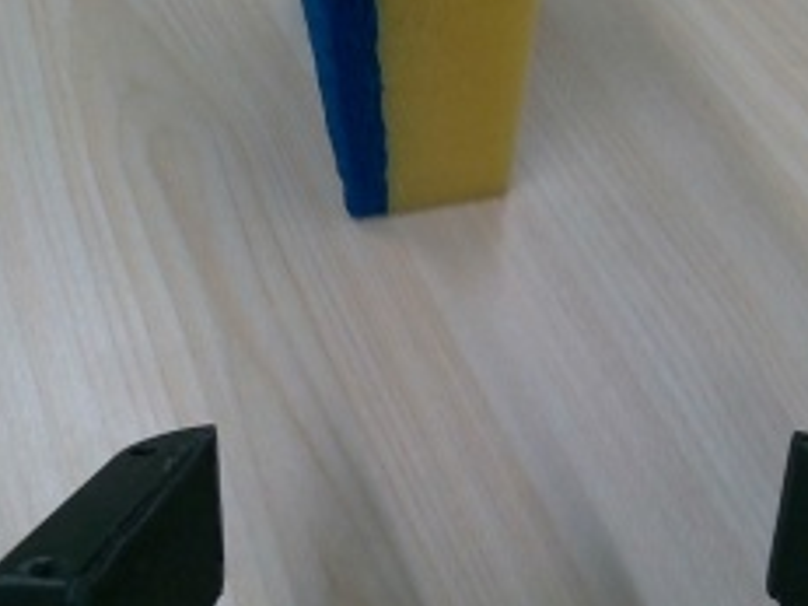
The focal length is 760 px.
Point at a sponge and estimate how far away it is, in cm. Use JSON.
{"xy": [421, 54], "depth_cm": 12.3}
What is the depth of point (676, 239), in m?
0.156
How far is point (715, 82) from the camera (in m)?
0.168
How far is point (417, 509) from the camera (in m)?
0.140
